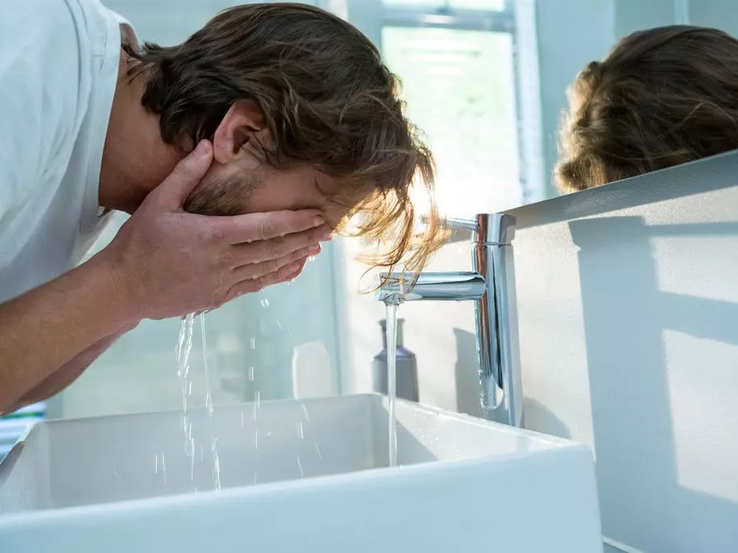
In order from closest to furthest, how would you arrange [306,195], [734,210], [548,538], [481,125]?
1. [548,538]
2. [734,210]
3. [306,195]
4. [481,125]

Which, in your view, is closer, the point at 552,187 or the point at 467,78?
the point at 552,187

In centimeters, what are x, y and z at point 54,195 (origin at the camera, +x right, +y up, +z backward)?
(-35, 9, -80)

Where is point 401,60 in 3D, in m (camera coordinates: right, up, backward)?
(0.06, 0.39, -1.30)

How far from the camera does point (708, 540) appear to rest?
699 millimetres

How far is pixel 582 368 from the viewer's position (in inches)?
34.0

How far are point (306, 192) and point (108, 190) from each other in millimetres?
257

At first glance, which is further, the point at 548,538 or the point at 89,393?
the point at 89,393

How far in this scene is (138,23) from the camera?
1660mm

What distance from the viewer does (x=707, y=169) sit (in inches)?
26.7

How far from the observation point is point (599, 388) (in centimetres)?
84

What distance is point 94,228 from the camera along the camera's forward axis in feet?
3.05

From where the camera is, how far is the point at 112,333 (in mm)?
879

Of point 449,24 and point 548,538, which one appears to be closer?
point 548,538

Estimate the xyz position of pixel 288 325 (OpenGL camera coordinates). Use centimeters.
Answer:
(-19, -12, -174)

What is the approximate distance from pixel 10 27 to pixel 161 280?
0.93ft

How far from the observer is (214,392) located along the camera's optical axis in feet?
5.49

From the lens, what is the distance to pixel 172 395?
1.66 meters

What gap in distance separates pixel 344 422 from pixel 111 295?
398mm

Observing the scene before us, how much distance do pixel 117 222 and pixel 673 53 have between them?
126 cm

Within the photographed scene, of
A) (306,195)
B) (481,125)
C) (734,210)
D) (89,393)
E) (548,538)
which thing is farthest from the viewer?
(89,393)

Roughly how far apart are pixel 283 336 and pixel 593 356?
1010 mm

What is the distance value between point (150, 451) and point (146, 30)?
3.61 feet
